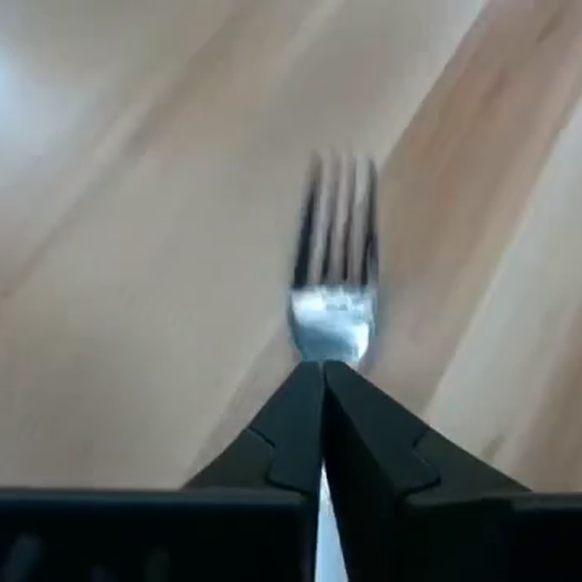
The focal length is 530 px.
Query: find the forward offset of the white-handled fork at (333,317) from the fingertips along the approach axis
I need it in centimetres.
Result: approximately 3.1cm
